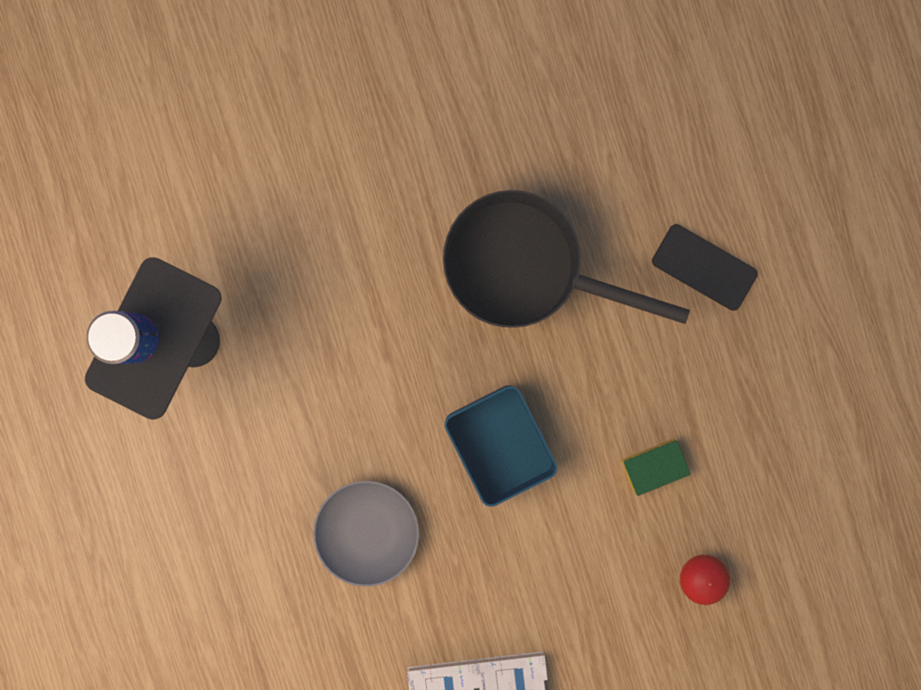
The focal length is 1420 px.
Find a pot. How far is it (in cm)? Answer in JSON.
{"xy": [524, 263], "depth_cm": 216.4}
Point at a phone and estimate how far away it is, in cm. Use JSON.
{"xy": [704, 267], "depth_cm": 216.0}
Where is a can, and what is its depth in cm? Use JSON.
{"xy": [122, 337], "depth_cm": 175.8}
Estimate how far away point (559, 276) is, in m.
2.16
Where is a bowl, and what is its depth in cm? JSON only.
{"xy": [365, 533], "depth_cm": 216.1}
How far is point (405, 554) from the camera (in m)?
2.14
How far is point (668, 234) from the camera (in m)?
2.16
